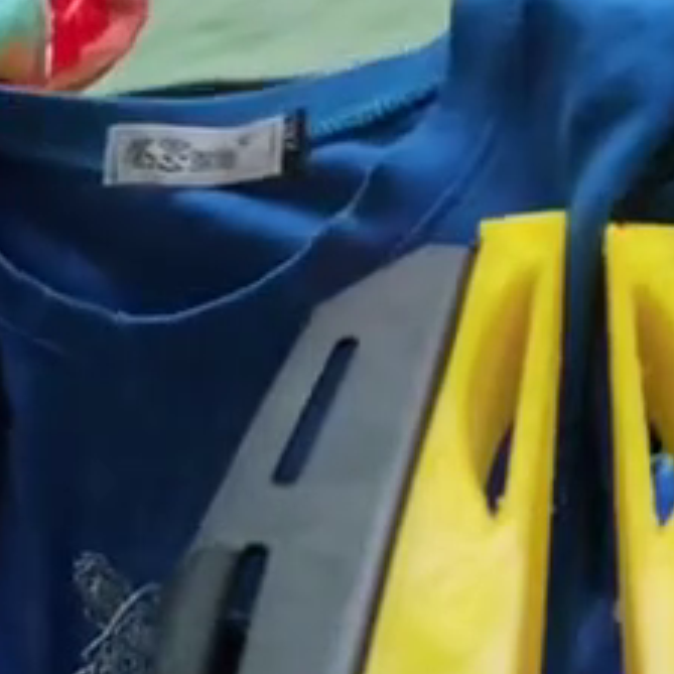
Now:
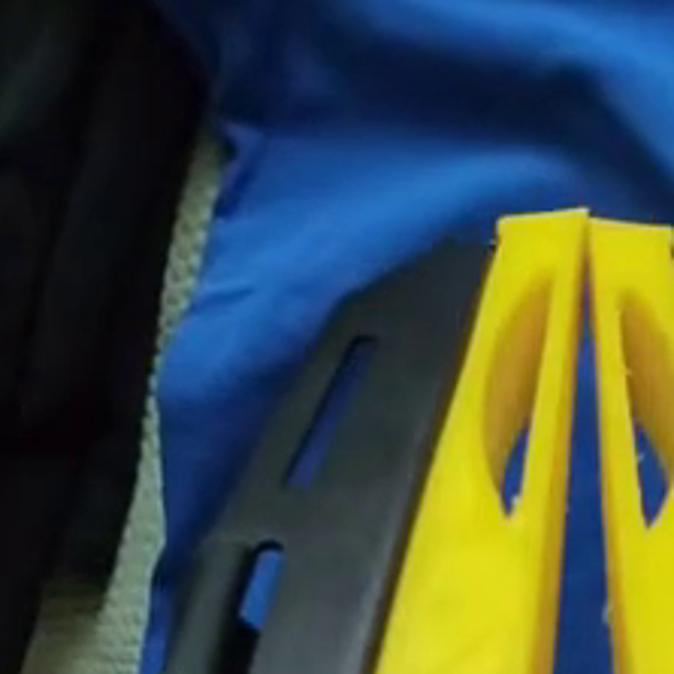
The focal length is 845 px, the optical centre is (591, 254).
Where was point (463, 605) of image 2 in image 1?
moved
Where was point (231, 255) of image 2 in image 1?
hidden
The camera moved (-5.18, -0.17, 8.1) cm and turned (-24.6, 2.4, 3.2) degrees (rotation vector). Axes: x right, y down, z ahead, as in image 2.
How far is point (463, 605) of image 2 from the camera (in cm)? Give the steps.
Match in image 1: it moved, so can't triangulate
Depth by eye ≈ 6.9 cm
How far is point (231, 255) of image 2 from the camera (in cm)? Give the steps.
Match in image 1: hidden, so can't triangulate
Depth by eye ≈ 22.2 cm
